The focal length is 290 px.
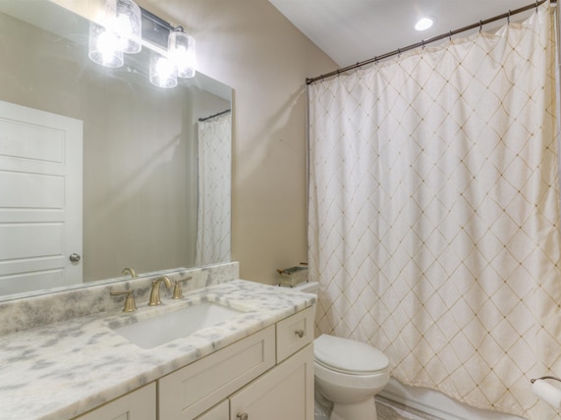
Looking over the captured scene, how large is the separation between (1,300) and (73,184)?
41cm

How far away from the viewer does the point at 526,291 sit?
1.38 meters

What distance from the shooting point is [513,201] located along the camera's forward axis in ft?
4.62

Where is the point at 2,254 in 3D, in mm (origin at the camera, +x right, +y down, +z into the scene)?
(-861, 139, 919)

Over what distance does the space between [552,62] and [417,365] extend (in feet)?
5.74

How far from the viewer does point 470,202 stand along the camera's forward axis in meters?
1.53

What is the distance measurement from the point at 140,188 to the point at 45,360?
709 mm

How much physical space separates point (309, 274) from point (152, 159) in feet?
4.42

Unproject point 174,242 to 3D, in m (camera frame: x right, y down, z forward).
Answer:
(-0.50, 0.16, 1.38)

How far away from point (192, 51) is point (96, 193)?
0.79 metres

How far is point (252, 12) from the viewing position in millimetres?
1765

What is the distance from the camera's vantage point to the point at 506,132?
1433mm

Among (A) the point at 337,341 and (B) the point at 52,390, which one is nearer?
(B) the point at 52,390

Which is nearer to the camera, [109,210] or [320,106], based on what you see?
[109,210]

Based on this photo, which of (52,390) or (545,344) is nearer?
(52,390)

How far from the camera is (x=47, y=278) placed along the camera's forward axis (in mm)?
1006

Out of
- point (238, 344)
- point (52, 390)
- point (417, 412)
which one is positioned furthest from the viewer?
point (417, 412)

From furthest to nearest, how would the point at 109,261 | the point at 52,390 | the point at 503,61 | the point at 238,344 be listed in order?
1. the point at 503,61
2. the point at 109,261
3. the point at 238,344
4. the point at 52,390

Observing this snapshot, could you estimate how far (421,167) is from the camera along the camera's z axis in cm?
168

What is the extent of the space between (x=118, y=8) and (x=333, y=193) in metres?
1.52

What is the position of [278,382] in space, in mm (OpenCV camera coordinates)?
(-5, 630, 1045)

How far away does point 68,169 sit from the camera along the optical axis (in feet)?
3.44

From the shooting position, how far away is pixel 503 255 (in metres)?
1.43
